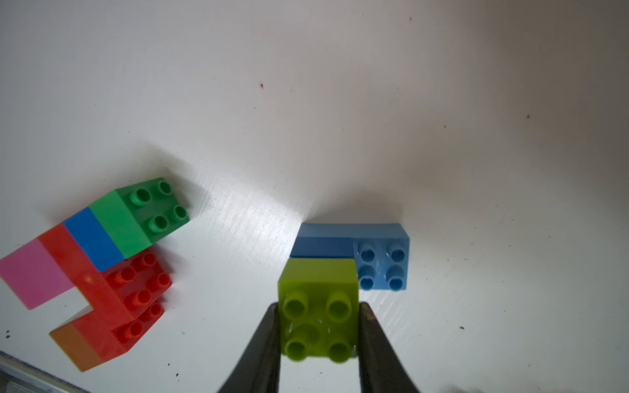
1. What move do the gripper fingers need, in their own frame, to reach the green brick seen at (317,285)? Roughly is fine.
left 0cm, up 2cm, back 0cm
